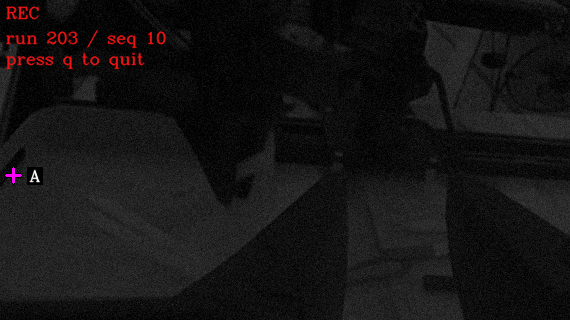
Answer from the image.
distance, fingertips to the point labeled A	39.2 centimetres
